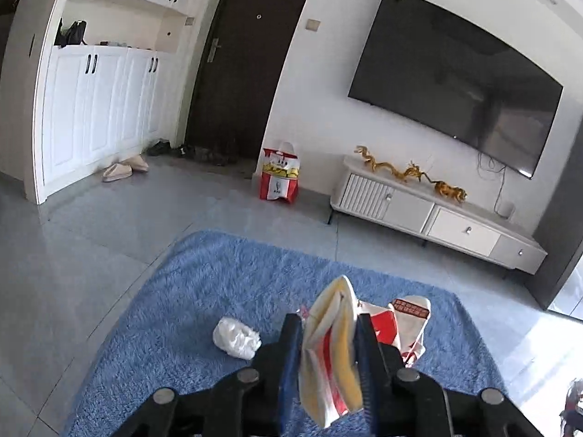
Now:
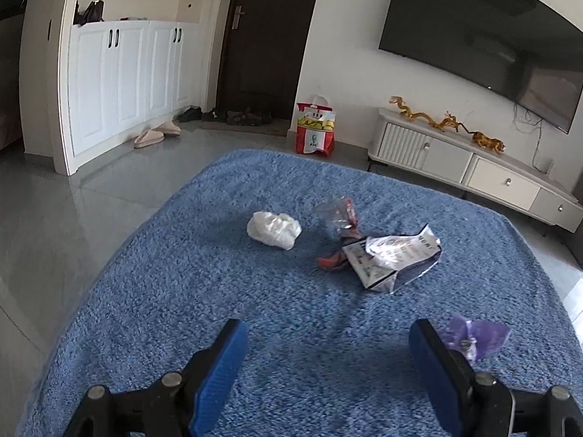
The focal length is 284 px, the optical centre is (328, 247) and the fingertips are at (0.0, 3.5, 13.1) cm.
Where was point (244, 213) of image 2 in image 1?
[210, 316]
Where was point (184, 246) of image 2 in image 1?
[159, 353]
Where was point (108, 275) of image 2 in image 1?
[96, 379]
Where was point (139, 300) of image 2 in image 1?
[128, 407]
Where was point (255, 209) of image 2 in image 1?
[219, 312]
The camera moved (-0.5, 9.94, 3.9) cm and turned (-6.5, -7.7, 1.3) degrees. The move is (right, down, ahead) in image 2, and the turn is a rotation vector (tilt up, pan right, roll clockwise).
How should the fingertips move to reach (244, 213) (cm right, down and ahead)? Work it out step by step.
Match in image 1: (210, 316)
Lens distortion: too large to triangulate
Depth ≈ 34.9 cm
Right of the camera ≈ -10.7 cm
Down from the camera ≈ -4.4 cm
From the fingertips = (right, down, depth) - fingertips = (-10.7, -4.4, 34.9) - (0.0, 3.5, 13.1) = (-10.7, -7.9, 21.8) cm
Would closing now pinch that exact spot? no
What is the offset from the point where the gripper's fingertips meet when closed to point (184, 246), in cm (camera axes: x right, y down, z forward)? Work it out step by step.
Match in image 1: (159, 353)
Lens distortion: too large to triangulate
Depth ≈ 27.9 cm
Right of the camera ≈ -15.7 cm
Down from the camera ≈ -0.1 cm
From the fingertips = (right, down, depth) - fingertips = (-15.7, -0.1, 27.9) - (0.0, 3.5, 13.1) = (-15.7, -3.6, 14.8) cm
Would closing now pinch that exact spot? no
